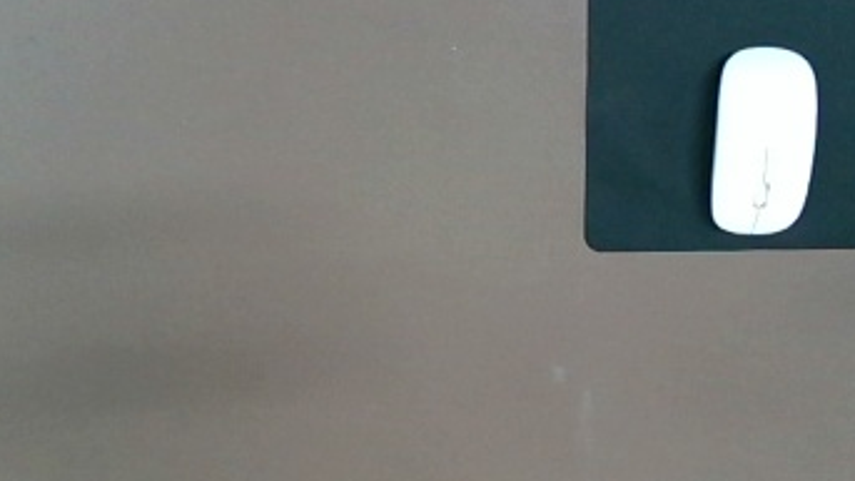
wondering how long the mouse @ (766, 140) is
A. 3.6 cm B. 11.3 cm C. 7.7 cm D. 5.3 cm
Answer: B. 11.3 cm
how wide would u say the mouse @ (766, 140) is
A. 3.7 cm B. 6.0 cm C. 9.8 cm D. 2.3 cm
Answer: B. 6.0 cm
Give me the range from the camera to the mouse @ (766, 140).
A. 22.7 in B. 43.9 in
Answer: A. 22.7 in
